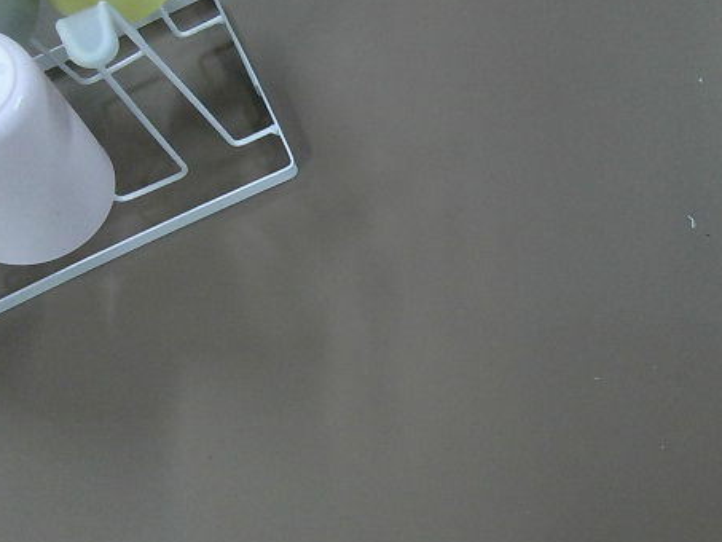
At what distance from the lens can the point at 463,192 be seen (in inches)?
16.71

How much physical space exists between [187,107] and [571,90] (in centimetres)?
22.6

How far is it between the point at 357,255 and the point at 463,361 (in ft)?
0.27

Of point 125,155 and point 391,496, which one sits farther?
point 125,155

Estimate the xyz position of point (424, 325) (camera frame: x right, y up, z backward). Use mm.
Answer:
(35, -31, -409)

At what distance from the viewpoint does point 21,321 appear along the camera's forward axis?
1.394 ft

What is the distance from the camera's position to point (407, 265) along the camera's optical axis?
16.42 inches

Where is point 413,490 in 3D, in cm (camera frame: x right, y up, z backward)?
(2.8, -11.7, -38.9)

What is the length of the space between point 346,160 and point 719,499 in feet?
0.90

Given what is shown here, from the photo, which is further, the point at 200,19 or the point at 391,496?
the point at 200,19

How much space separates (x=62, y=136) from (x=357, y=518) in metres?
0.23

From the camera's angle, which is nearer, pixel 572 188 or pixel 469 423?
pixel 469 423

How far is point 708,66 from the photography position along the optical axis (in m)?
0.43

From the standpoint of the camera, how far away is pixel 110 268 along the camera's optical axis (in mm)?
429

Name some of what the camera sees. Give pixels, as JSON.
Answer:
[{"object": "cup rack", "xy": [120, 217]}]

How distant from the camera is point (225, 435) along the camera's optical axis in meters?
0.40

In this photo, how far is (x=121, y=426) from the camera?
408 millimetres

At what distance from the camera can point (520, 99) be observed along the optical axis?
1.426 ft
